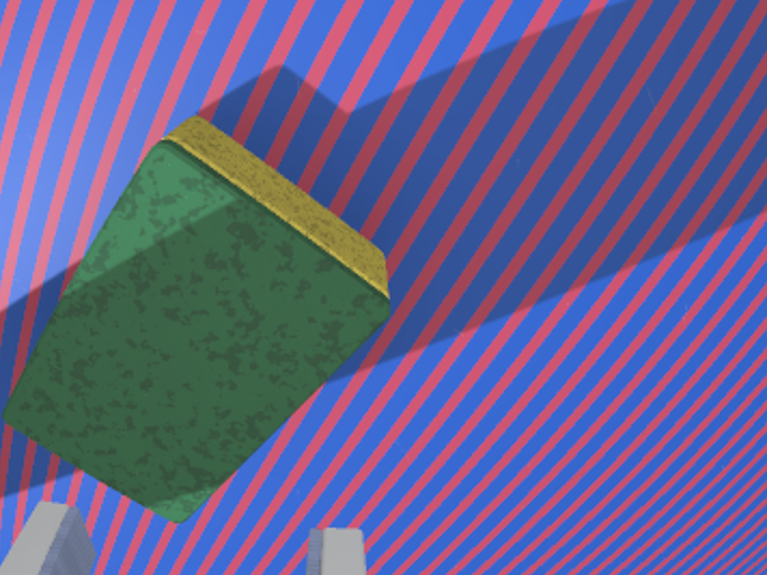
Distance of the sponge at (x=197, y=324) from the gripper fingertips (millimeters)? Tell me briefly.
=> About 69 millimeters from the sponge at (x=197, y=324).
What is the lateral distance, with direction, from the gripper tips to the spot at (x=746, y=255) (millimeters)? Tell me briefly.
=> Maybe 165 millimeters to the right.
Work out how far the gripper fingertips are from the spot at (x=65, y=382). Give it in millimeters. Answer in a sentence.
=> The spot at (x=65, y=382) is 89 millimeters away.
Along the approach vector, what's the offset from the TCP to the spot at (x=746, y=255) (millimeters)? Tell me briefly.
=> Approximately 105 millimeters.
